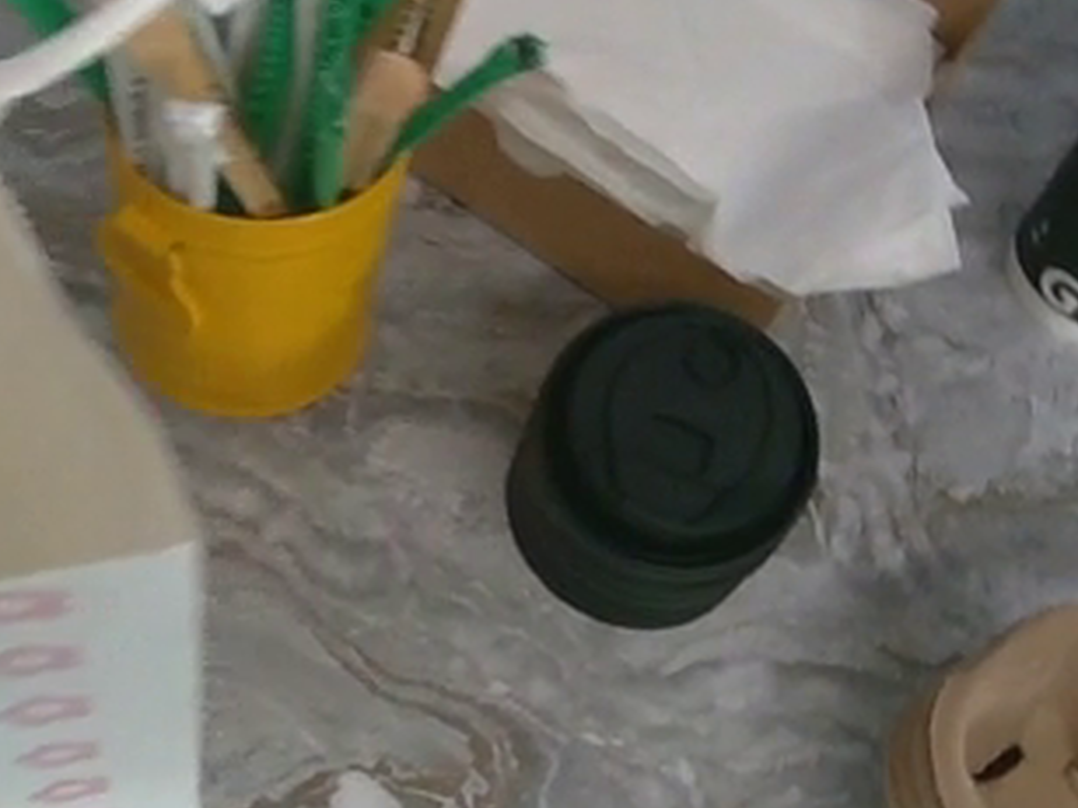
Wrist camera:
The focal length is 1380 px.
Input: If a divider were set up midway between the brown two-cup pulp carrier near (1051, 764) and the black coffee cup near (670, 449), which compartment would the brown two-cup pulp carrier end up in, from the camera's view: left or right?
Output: right
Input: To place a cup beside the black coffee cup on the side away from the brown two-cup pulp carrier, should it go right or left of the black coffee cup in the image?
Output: left
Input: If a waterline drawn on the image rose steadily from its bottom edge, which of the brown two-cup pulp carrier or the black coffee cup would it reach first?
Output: the brown two-cup pulp carrier
